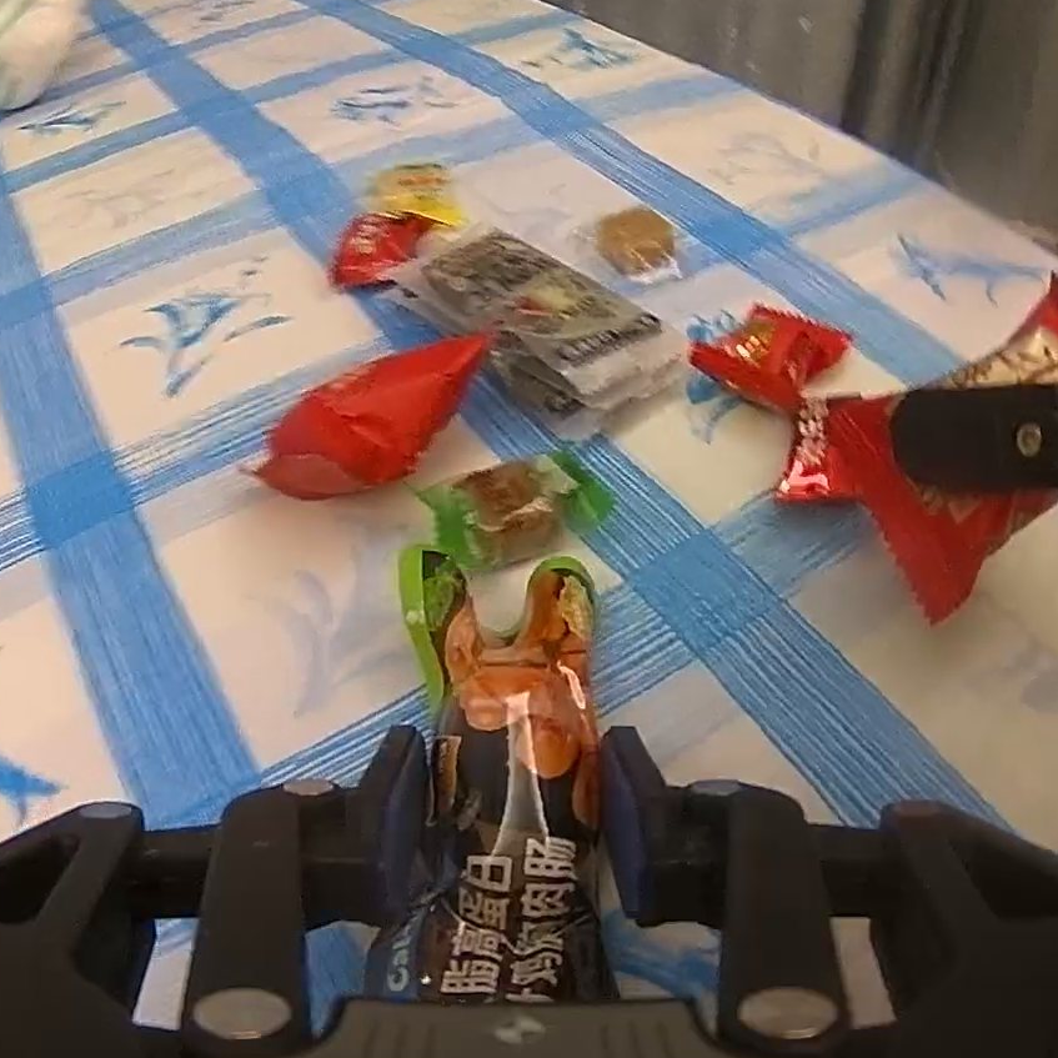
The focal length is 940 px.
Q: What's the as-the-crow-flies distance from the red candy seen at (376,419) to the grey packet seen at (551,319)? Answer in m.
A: 0.061
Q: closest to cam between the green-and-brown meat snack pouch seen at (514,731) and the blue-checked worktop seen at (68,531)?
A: green-and-brown meat snack pouch
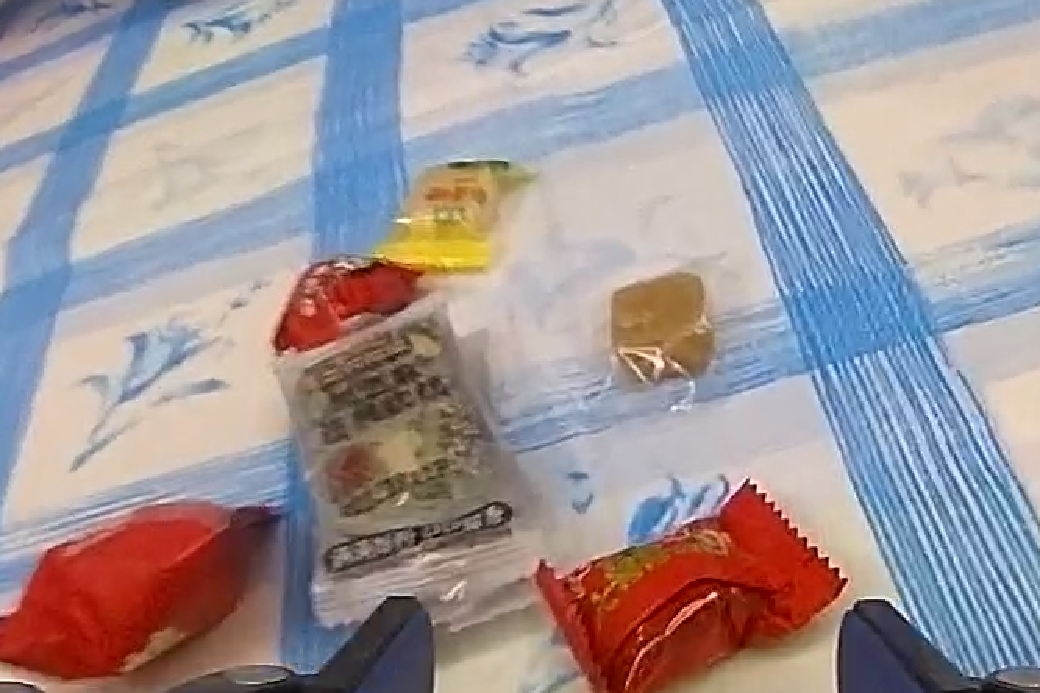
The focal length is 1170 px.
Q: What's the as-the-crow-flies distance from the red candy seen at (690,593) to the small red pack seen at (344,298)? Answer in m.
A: 0.130
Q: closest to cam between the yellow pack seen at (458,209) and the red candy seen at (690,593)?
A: red candy
